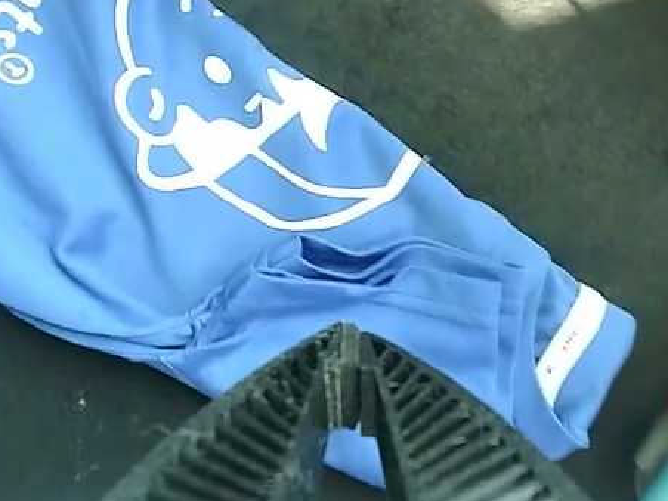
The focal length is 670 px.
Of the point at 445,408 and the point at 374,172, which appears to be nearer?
the point at 445,408

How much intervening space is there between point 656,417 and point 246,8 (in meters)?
0.246

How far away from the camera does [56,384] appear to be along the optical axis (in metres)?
0.285

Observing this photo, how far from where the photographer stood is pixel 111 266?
0.884 ft

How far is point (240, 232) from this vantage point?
0.892ft

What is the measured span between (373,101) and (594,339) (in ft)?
0.438

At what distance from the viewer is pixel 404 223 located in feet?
0.889

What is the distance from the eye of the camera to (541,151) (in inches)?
10.94

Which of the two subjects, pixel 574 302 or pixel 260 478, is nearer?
pixel 260 478

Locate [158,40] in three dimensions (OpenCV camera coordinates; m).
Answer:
(-0.068, -0.082, 0.266)

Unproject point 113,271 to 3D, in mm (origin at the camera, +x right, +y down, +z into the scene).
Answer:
(-86, 8, 269)

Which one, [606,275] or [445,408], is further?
[606,275]

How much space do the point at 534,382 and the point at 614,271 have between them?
0.201 ft

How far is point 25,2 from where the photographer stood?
263 mm

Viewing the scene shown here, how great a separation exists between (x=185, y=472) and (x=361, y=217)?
0.617 ft

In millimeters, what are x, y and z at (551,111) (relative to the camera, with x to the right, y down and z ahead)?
(92, -59, 277)

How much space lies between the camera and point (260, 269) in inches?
10.42

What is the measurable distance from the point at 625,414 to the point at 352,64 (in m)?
0.191

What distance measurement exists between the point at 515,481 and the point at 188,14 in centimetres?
23.1

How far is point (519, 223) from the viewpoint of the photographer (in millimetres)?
280

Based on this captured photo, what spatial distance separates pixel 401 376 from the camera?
0.115m
